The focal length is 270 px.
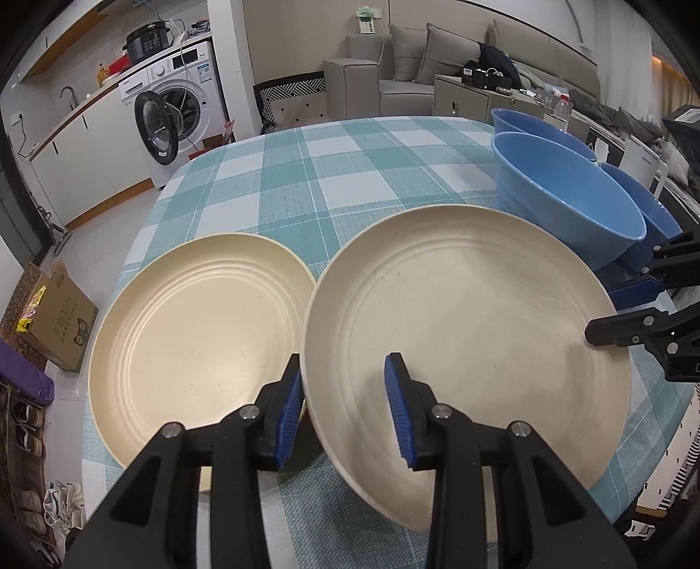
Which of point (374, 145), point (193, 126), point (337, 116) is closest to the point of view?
point (374, 145)

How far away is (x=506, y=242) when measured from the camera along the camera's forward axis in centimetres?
17.7

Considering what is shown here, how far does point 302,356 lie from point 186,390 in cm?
10.6

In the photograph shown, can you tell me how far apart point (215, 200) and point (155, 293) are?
0.163 meters

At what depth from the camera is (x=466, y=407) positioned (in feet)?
0.416

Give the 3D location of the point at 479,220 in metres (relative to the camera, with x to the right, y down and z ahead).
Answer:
(0.098, -0.052, 0.179)

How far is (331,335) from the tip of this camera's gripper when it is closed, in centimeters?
1.6

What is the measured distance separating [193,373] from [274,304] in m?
0.077

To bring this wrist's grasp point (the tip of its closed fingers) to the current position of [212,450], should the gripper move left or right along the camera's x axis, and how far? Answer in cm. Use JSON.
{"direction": "left", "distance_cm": 4.1}

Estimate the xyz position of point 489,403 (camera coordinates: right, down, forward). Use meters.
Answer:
(0.080, 0.064, 0.128)

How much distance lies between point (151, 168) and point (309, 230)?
1.712 metres

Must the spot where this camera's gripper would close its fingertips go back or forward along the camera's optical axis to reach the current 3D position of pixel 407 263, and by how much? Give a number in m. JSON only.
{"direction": "forward", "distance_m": 0.041}

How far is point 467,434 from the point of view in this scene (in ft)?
0.209

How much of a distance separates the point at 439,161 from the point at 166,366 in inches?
15.67

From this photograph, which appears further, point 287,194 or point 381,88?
point 381,88

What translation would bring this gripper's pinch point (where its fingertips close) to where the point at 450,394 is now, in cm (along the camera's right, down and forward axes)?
(5.6, 2.2, 0.1)

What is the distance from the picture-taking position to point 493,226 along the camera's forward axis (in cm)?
17.7

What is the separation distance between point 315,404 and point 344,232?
0.572 ft

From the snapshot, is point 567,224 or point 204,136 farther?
point 204,136

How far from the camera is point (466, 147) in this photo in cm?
37.5

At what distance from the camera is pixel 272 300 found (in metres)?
0.187

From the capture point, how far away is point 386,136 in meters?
0.401

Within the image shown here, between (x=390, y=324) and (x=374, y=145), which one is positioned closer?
(x=390, y=324)

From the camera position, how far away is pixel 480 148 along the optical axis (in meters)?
0.376

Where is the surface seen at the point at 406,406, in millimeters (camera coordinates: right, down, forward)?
(19, 38, 82)

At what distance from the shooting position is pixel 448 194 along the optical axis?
0.916 feet

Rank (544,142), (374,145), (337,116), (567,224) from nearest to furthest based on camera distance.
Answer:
1. (567,224)
2. (544,142)
3. (374,145)
4. (337,116)
